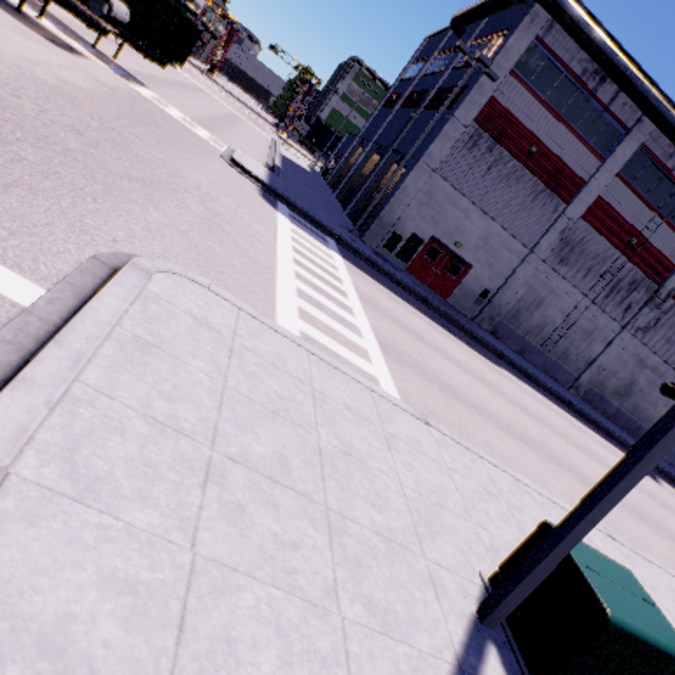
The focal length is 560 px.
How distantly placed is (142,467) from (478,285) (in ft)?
92.2

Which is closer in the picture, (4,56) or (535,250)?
(4,56)

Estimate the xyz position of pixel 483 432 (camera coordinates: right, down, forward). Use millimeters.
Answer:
(3410, 2183, 12752)

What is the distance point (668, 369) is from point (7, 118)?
36008 mm

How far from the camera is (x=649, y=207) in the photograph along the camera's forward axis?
2968 centimetres

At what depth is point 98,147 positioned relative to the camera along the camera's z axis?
39.9 ft

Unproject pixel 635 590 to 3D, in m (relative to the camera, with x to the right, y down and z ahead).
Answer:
(3.15, 2.65, 5.73)

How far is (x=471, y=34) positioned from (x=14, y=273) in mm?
34323

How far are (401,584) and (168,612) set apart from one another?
7.94 feet

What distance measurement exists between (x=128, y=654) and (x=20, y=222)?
5701mm

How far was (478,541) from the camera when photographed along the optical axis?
6.92 m

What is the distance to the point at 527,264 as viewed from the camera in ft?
98.7

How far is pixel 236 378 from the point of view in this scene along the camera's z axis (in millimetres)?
6499

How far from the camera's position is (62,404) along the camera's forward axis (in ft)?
14.1

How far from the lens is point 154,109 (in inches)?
871

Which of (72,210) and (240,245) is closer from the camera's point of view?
(72,210)

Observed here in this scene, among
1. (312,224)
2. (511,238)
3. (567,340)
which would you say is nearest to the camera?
(312,224)

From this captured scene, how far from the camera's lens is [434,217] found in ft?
94.7

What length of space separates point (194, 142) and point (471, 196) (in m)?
14.2

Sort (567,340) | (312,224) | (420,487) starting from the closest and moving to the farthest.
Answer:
(420,487) → (312,224) → (567,340)

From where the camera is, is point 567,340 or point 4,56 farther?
point 567,340

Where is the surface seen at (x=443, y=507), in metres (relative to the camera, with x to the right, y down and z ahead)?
(1.38, 2.17, 7.10)

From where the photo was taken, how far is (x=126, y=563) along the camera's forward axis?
348 cm
